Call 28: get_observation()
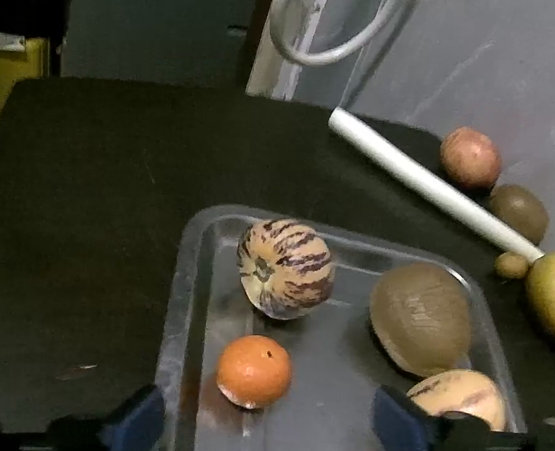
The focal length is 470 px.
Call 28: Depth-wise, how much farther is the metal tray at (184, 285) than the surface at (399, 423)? The metal tray at (184, 285) is farther by 108 millimetres.
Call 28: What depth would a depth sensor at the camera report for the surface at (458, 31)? Around 514 millimetres.
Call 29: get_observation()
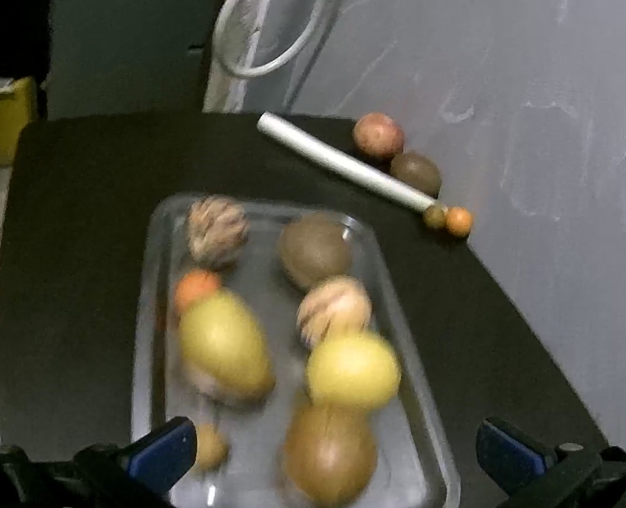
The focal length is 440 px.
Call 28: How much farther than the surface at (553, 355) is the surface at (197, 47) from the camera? Something like 718 millimetres.
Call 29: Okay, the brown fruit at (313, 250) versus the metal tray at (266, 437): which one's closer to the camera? The metal tray is closer.
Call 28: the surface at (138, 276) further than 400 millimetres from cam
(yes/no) no
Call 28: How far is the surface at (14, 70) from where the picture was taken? 1283 millimetres from the camera.
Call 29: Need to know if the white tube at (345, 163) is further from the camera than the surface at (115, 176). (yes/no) yes
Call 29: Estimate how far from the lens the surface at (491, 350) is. I'd say 376 millimetres.
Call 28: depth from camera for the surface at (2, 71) 1267 millimetres from the camera.
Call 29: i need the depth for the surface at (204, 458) I'd say 217 millimetres.
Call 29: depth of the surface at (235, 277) About 353 millimetres.
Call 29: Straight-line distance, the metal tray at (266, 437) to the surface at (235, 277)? Close to 138 millimetres.
